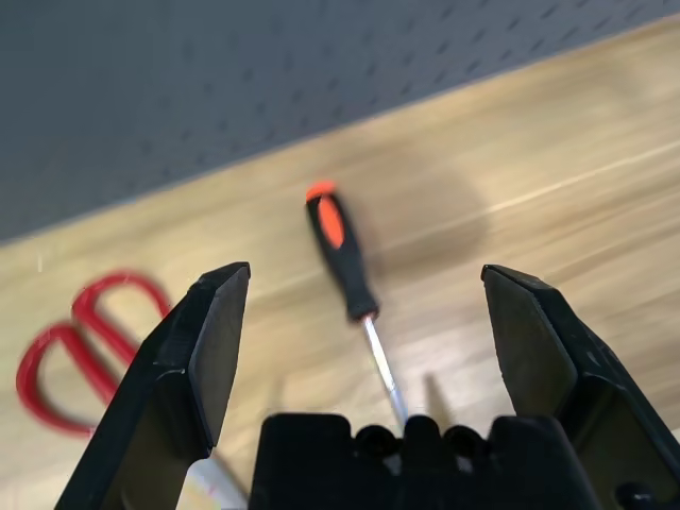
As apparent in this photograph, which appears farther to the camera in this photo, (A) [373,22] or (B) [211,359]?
(A) [373,22]

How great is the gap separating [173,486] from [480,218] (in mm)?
210

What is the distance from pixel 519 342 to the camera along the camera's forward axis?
4.10 inches

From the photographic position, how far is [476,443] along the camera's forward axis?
2.38 inches

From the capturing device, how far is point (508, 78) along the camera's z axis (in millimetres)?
283

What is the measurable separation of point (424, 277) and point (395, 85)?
12.4 cm

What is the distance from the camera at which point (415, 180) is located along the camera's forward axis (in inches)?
10.29

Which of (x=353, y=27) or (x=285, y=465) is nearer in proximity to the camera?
(x=285, y=465)

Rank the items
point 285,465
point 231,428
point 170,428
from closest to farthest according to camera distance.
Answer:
point 285,465 → point 170,428 → point 231,428

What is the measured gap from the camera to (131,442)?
6.5cm

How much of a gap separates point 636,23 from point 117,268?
1.220 ft

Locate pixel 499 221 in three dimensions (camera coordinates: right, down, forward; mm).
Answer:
(93, -19, 242)

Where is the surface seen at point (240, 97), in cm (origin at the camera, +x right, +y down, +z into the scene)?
(-5.5, -8.9, 23.5)

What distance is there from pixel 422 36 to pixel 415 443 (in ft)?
0.777

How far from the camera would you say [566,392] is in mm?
82

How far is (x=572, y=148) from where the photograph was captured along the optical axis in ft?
0.839

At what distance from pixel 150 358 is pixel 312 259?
0.168m

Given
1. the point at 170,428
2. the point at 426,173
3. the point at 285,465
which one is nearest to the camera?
the point at 285,465

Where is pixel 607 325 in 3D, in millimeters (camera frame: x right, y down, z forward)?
(134, 35, 208)

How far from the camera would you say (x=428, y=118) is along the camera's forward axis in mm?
278

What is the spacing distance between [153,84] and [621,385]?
0.749 ft

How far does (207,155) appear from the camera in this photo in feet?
0.867

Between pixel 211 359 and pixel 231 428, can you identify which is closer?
pixel 211 359
